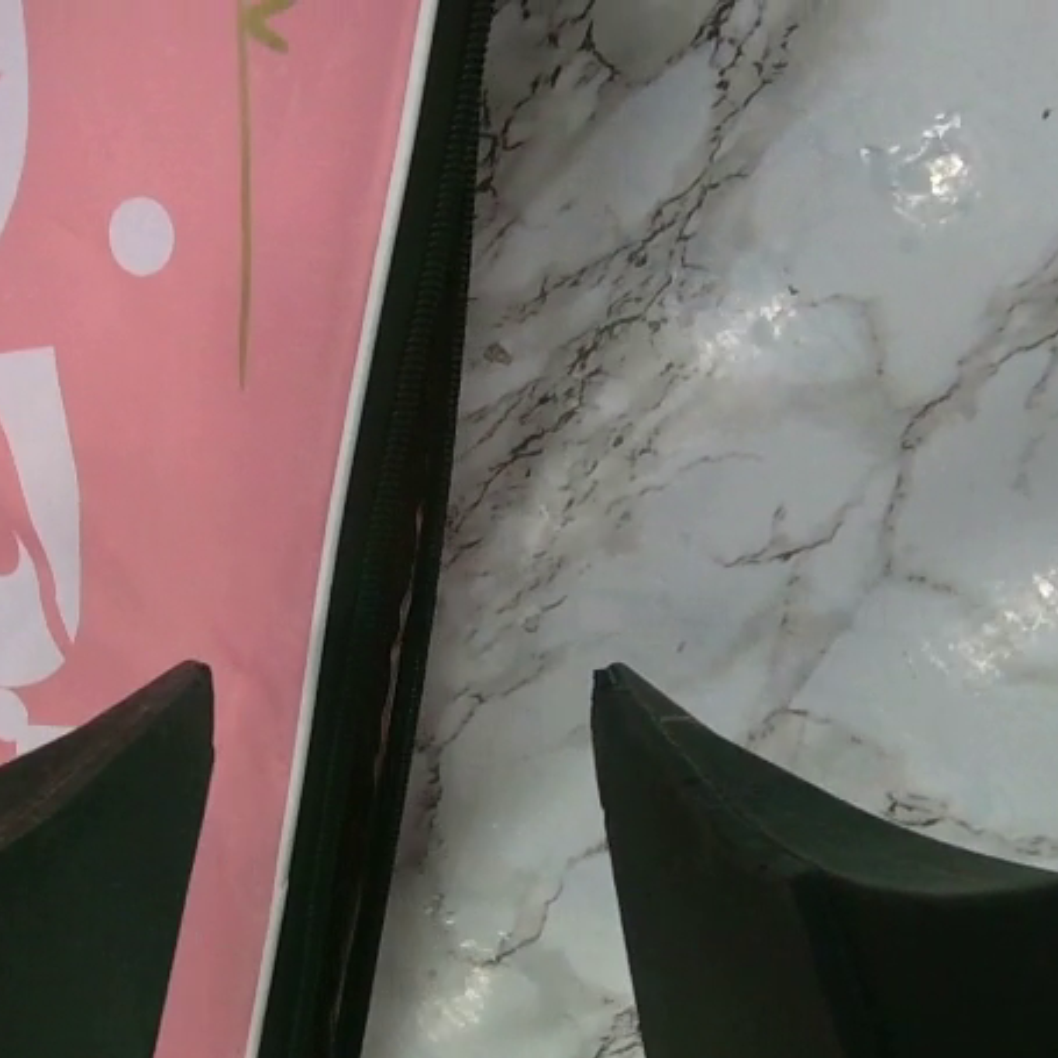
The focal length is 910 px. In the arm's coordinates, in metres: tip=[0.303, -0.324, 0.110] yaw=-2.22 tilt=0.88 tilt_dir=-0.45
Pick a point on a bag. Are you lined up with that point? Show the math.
Bag: pixel (43, 254)
Going straight down, the gripper lands at: (501, 634)
Gap right in the image ≈ -0.101 m
Gap up in the image ≈ 0.092 m
Image right, in the arm's axes = (cos(yaw), sin(yaw)) = (cos(-2.22), sin(-2.22)) = (-0.605, -0.797)
Image up, in the arm's axes = (-sin(yaw), cos(yaw)) = (0.797, -0.605)
Move = gap right × image right + gap up × image up = -0.101 × (-0.605, -0.797) + 0.092 × (0.797, -0.605) = (0.134, 0.025) m
Target = tip + move = (0.303, -0.324) + (0.134, 0.025) = (0.437, -0.299) m
Distance to move = √(0.134² + 0.025²) = 0.136 m
Lined up (within 0.02 m)? 0.136 ≥ 0.02, so no
